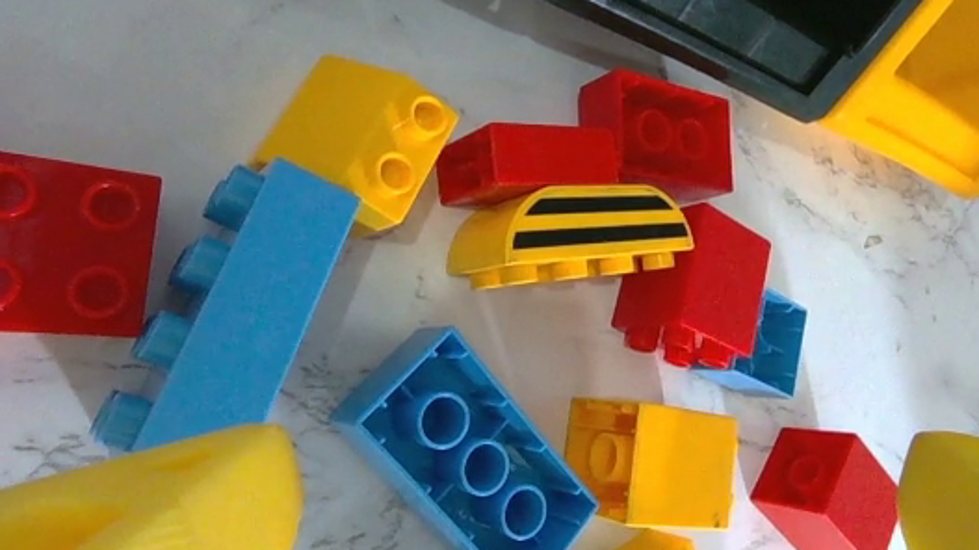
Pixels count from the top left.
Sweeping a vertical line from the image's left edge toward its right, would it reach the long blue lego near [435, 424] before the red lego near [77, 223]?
no

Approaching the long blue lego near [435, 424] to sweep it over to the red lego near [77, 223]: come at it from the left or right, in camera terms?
right

